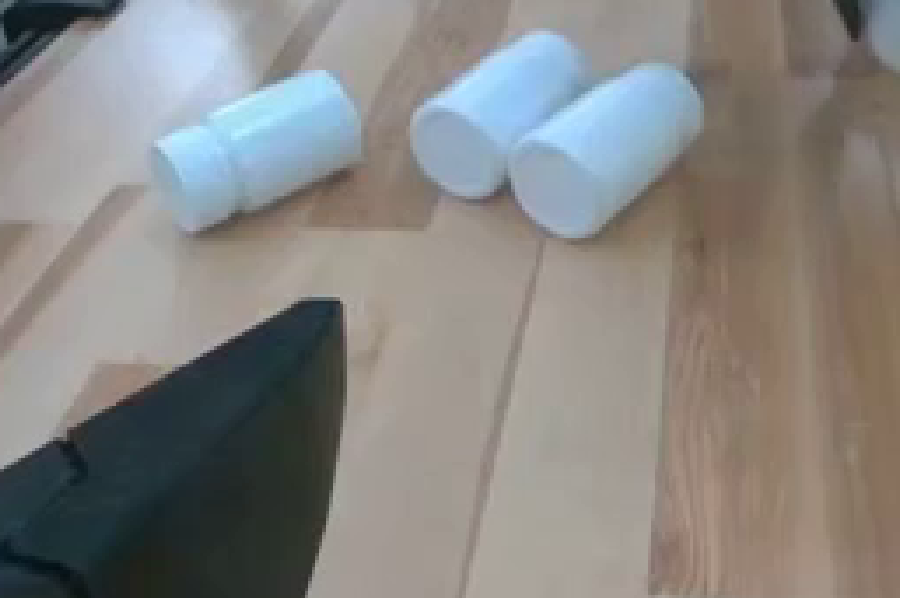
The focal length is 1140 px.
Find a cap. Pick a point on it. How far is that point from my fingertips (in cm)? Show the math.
Where the fingertips would meet: pixel (650, 339), depth ≈ 10.9 cm
Cap: pixel (197, 180), depth ≈ 39.5 cm
Forward = object depth - fingertip depth = 39.5 - 10.9 = 28.6 cm
Right of the fingertips ≈ -12.9 cm
Down from the fingertips ≈ -0.7 cm
Total distance = √(forward² + right² + down²) = √(28.6² + (-12.9)² + (-0.7)²) = 31.4 cm
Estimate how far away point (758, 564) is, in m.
0.275
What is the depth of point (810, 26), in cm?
52.2
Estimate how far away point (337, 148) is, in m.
0.428
